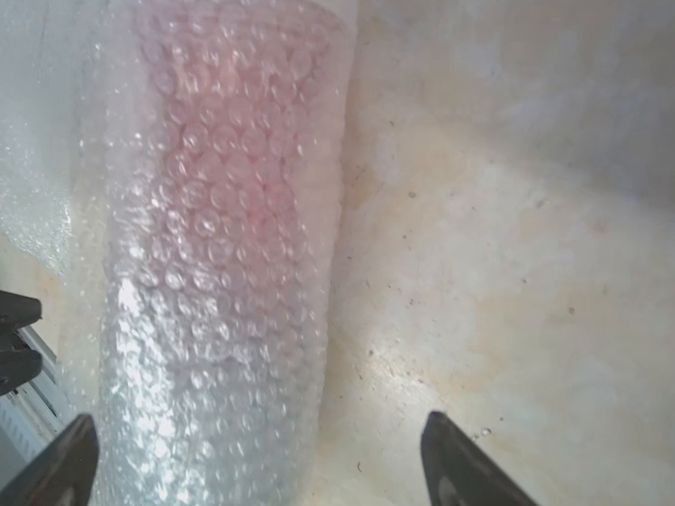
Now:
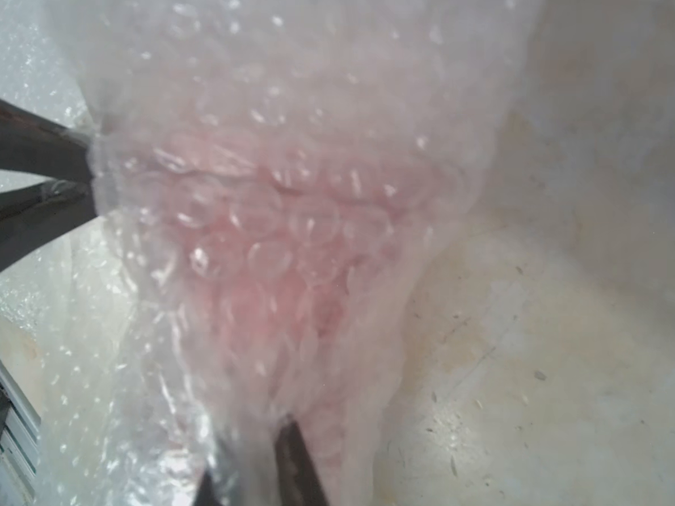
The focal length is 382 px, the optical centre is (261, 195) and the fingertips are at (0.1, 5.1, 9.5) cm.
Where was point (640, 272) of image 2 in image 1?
[458, 106]
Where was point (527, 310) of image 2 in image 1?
[399, 150]
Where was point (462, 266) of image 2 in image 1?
[358, 129]
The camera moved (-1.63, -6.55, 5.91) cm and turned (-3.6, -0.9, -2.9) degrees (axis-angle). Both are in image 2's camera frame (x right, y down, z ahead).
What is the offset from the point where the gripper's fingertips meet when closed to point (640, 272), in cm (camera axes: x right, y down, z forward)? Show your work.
In image 1: (458, 106)
Lens distortion: small, but non-square pixels can throw off triangulation
Estimated depth ≈ 11.3 cm
Right of the camera ≈ 11.2 cm
Down from the camera ≈ 2.1 cm
From the fingertips = (right, down, depth) - fingertips = (11.2, 2.1, 11.3) - (0.1, 5.1, 9.5) = (11.1, -3.0, 1.8) cm
Between the fingers? no
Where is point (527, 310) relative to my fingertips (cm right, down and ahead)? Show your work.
In image 1: (399, 150)
Lens distortion: small, but non-square pixels can throw off triangulation
Estimated depth ≈ 12.8 cm
Right of the camera ≈ 8.9 cm
Down from the camera ≈ 3.6 cm
From the fingertips = (right, down, depth) - fingertips = (8.9, 3.6, 12.8) - (0.1, 5.1, 9.5) = (8.8, -1.5, 3.3) cm
Between the fingers? no
